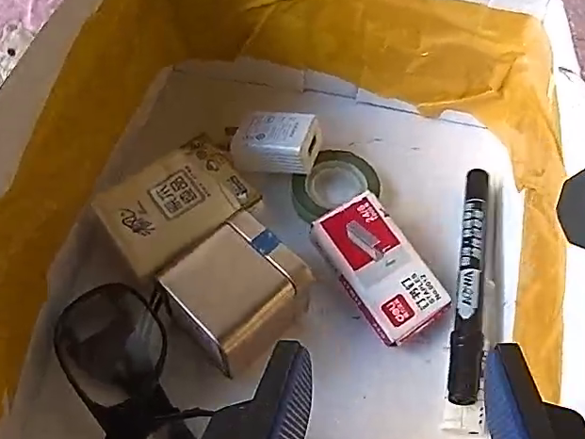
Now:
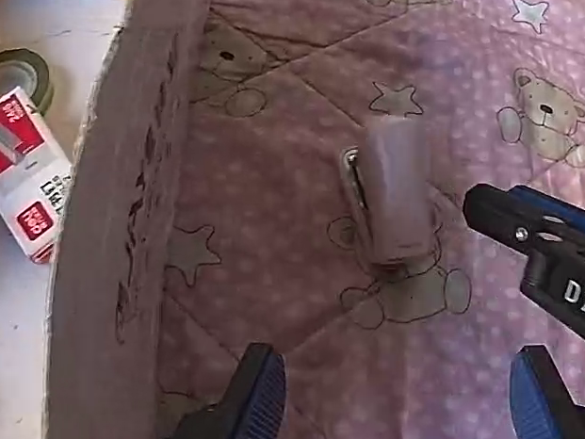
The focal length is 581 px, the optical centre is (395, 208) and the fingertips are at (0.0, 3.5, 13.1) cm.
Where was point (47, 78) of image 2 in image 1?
[377, 184]
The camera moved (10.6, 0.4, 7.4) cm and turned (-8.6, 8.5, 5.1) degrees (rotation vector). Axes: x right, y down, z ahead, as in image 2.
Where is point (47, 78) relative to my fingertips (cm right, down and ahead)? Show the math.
Same point in image 1: (377, 184)
Lens distortion: too large to triangulate
Depth ≈ 23.8 cm
Right of the camera ≈ -16.7 cm
Down from the camera ≈ -6.3 cm
From the fingertips = (right, down, depth) − fingertips = (-16.7, -6.3, 23.8) − (0.0, 3.5, 13.1) = (-16.7, -9.8, 10.7) cm
Is that point where the fingertips would close? no
